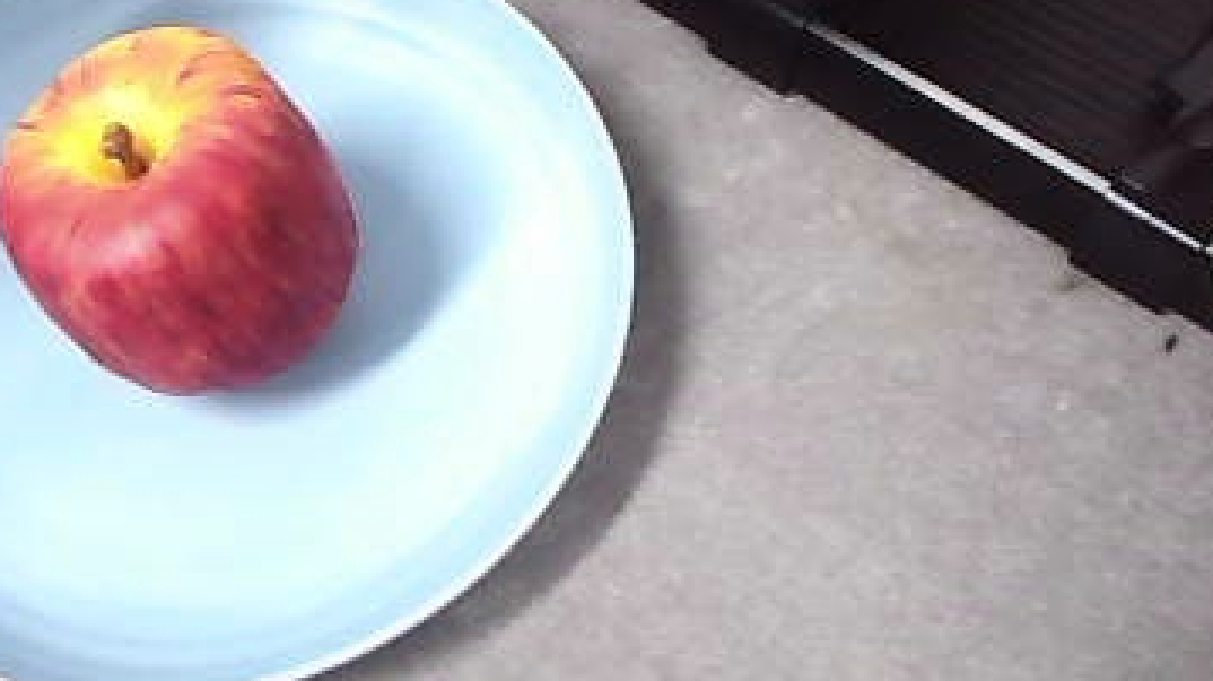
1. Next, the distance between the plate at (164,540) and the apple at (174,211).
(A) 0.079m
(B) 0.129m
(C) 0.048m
A
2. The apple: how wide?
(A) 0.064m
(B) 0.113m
A
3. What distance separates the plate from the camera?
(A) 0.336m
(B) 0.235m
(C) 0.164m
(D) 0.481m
A
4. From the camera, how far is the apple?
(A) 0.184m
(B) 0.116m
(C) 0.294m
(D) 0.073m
C
